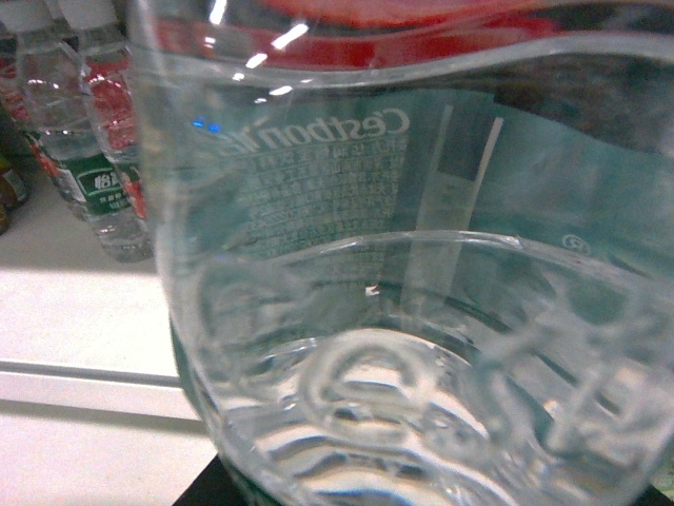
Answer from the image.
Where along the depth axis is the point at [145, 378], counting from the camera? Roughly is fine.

32 cm

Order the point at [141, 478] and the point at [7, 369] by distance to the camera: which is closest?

The point at [7, 369]

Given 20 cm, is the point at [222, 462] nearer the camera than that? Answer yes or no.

Yes

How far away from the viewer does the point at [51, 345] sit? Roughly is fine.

34 cm

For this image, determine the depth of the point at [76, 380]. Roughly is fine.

32 cm

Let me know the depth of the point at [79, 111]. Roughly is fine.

33 cm

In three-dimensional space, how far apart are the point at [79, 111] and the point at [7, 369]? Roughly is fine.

21 cm

